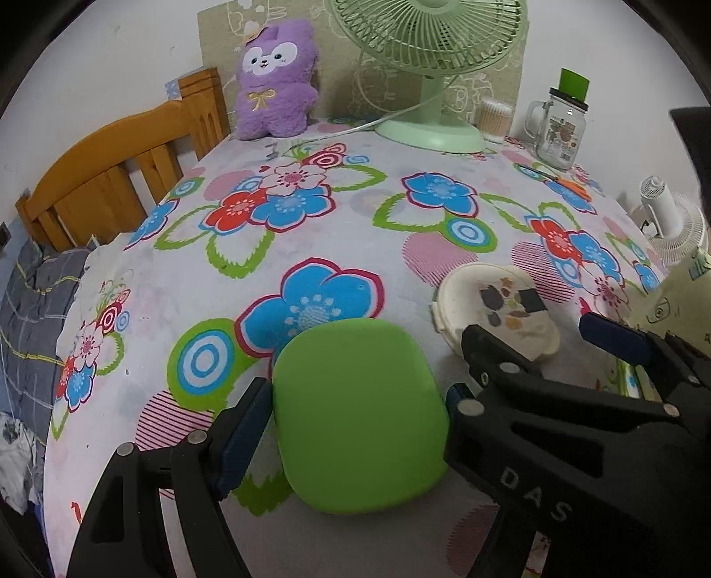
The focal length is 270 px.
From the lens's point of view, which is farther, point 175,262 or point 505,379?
point 175,262

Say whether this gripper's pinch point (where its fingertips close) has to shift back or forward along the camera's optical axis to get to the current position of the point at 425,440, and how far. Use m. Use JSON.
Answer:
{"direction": "back", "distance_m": 0.033}

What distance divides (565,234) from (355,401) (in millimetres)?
257

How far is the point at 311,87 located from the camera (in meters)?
0.308

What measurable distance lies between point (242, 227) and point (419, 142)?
25.5 centimetres

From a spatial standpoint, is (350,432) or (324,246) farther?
(324,246)

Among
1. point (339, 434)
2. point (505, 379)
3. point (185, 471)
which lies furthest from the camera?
point (339, 434)

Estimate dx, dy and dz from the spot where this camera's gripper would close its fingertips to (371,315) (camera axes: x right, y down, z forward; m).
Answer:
(0.007, -0.032, 0.021)

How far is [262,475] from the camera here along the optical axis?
100mm

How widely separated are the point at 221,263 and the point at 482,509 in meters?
0.216

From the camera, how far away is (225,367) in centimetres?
13.1

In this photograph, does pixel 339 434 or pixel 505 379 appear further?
pixel 339 434

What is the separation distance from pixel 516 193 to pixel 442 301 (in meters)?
0.207

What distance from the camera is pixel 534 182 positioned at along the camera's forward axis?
27.3 cm

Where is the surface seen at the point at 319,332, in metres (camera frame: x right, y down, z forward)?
(-0.019, 0.010, 0.129)

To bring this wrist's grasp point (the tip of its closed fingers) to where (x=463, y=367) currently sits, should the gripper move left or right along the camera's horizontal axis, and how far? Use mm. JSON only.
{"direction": "right", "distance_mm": 54}

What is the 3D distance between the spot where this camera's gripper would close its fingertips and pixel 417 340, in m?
0.038

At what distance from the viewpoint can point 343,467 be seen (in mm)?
93

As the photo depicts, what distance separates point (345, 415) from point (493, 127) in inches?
19.26

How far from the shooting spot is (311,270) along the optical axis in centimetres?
17.2

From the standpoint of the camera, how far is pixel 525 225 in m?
0.209

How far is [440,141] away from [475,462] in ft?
1.199

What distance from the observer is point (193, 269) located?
175 mm

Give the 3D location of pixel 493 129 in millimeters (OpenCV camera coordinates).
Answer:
(230, -310, 350)

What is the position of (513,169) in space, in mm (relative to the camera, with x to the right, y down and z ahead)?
(209, -191, 291)

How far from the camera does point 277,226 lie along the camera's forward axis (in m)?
0.200

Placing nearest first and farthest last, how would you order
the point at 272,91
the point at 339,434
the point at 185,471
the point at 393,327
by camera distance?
the point at 185,471
the point at 339,434
the point at 393,327
the point at 272,91
